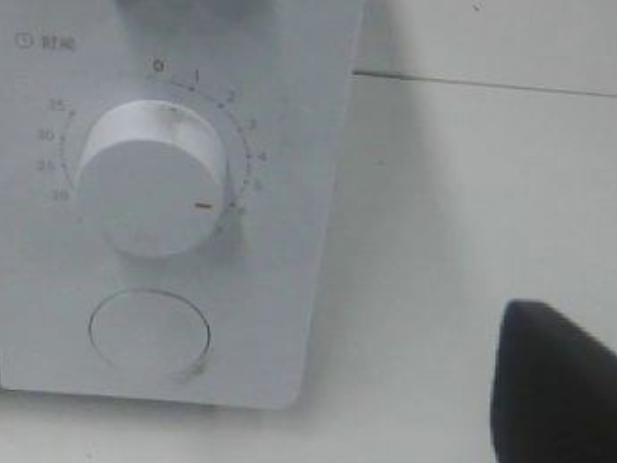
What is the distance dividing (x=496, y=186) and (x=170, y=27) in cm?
26.0

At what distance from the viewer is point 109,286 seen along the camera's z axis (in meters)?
0.26

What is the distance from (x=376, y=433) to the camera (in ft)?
1.01

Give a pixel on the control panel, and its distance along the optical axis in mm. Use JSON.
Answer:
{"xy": [192, 49], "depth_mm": 208}

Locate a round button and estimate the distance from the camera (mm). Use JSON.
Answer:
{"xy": [149, 333], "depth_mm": 266}

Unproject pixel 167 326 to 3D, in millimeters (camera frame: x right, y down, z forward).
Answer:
(-41, 28, 265)

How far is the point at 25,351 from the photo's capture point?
0.27 metres

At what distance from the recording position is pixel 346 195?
41.0 centimetres

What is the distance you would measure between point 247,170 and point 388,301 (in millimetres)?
143

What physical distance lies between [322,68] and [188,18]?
35mm

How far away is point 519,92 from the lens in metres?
0.51

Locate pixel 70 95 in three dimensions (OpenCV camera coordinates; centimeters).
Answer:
(-5.9, -3.3, 21.6)

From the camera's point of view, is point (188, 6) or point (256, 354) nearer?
point (188, 6)

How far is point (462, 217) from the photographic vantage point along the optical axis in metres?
0.41

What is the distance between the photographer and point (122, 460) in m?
0.29

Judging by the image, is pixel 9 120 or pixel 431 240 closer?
pixel 9 120

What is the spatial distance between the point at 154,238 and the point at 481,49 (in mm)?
371

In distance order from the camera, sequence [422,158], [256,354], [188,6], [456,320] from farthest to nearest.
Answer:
[422,158], [456,320], [256,354], [188,6]

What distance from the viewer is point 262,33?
0.678ft
